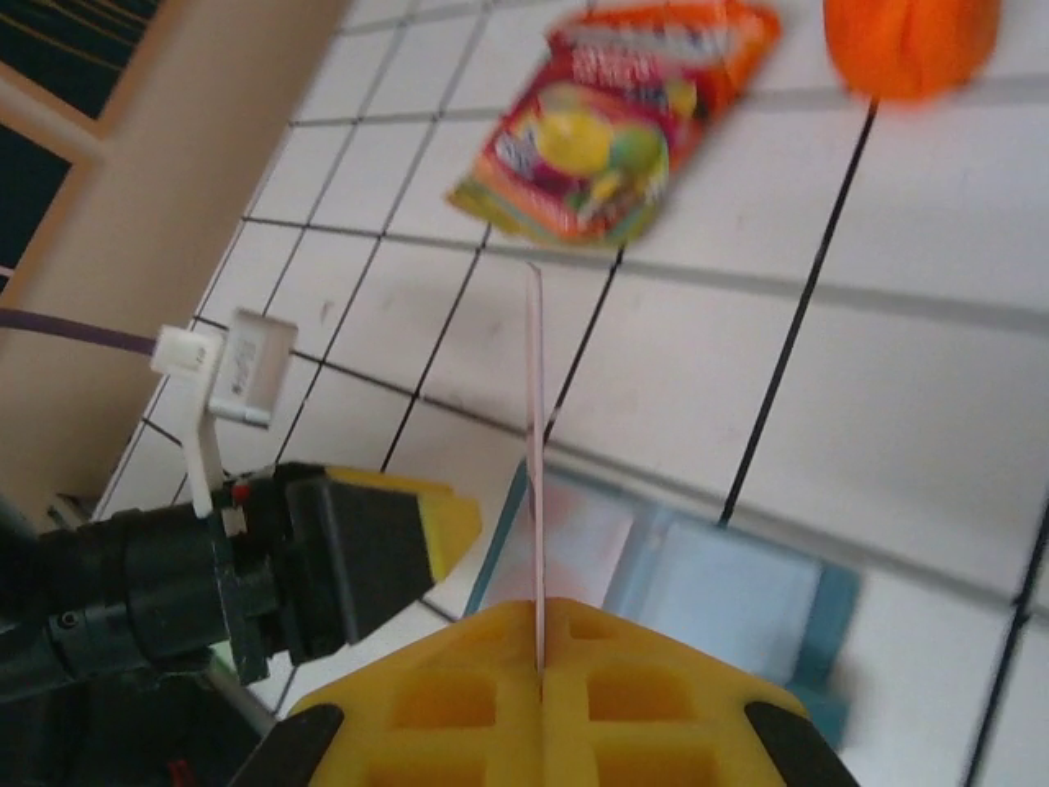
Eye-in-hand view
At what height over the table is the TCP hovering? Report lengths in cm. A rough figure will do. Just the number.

18

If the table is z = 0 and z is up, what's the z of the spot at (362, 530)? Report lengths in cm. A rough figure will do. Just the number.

10

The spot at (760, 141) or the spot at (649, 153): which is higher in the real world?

spot at (649, 153)

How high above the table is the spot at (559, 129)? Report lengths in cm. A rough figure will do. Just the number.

4

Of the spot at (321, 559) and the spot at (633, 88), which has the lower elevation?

spot at (633, 88)

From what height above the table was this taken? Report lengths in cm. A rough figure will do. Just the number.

27

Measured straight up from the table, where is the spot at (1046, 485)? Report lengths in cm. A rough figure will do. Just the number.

0

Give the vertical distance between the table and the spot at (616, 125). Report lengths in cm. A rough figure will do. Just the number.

4

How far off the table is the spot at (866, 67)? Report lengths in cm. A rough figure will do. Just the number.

3

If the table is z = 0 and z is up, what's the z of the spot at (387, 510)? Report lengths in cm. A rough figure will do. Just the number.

10

